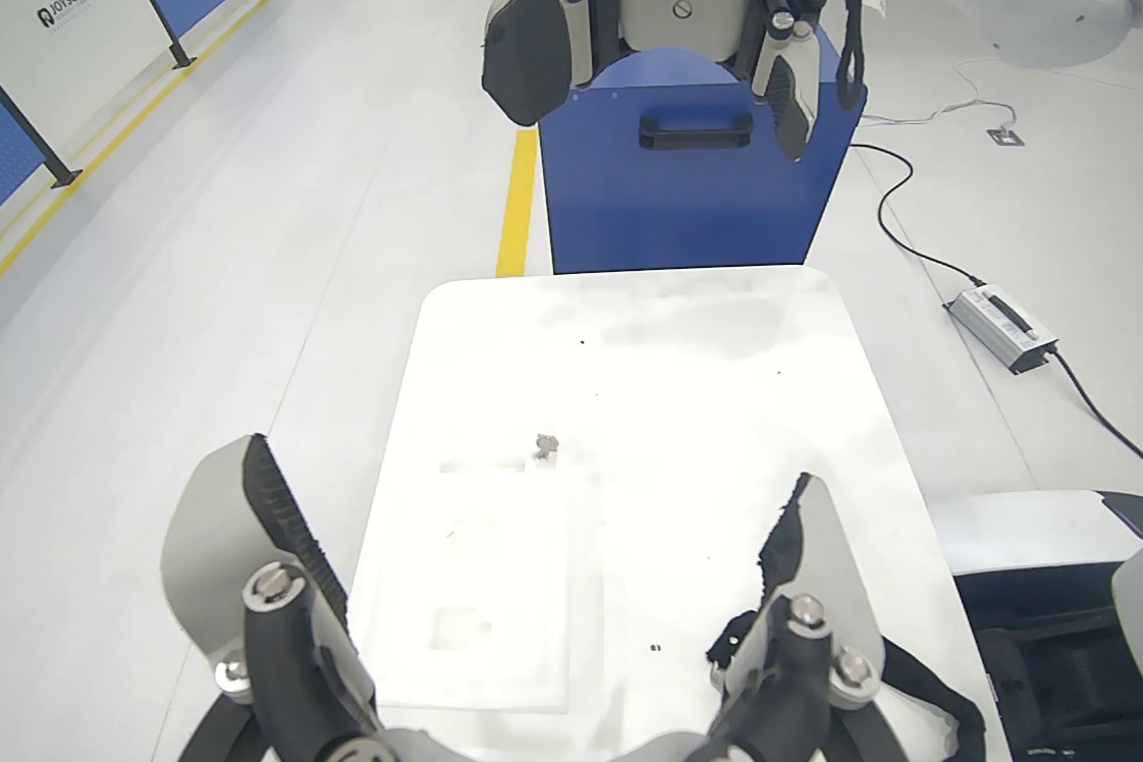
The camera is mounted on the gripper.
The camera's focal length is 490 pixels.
<question>what depth is the power adapter located at <987, 312> at
Options: 0.6 m | 2.7 m | 0.3 m | 1.3 m</question>
<answer>1.3 m</answer>
<question>How big is the power adapter located at <987, 312> along its longest side?
Options: 1.3 m | 0.3 m | 0.8 m | 0.5 m</question>
<answer>0.3 m</answer>
